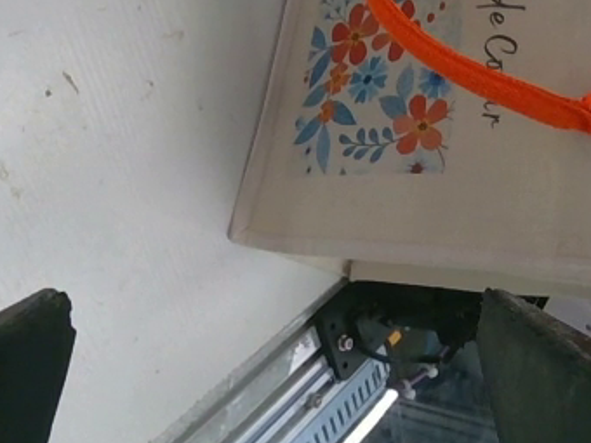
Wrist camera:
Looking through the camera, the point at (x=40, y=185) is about 382 mm away.
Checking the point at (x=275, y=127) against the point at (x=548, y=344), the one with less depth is the point at (x=548, y=344).
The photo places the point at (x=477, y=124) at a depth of 403 mm.
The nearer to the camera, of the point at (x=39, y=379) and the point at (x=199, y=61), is the point at (x=39, y=379).
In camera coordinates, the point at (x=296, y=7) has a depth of 518 mm.
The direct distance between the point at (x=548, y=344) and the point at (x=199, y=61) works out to 391 mm.
